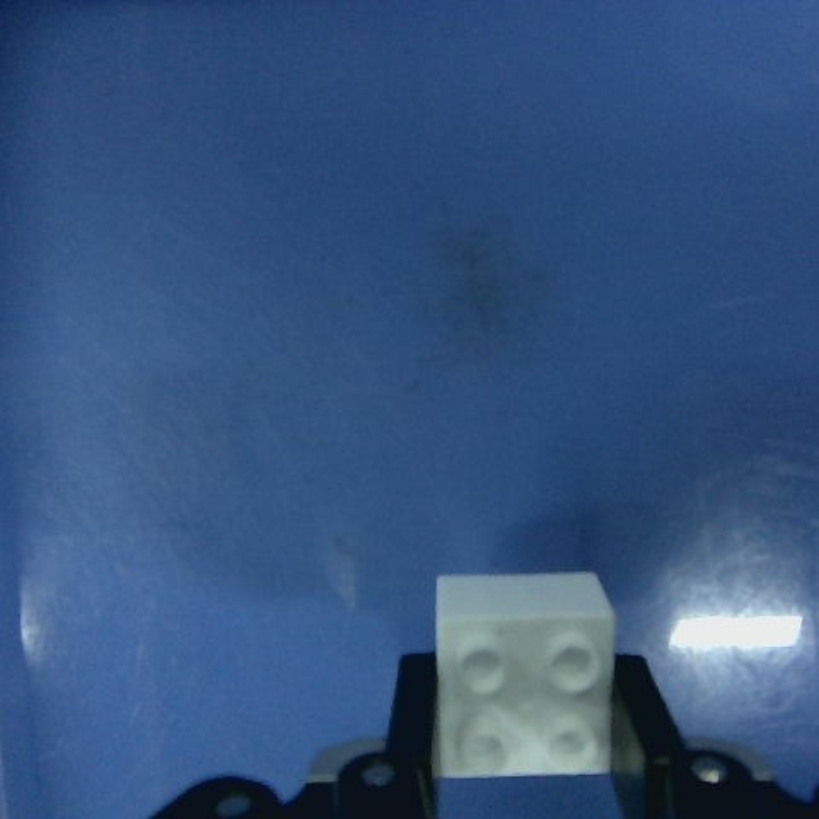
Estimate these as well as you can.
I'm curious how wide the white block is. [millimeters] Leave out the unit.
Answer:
32
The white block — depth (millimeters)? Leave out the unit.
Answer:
144
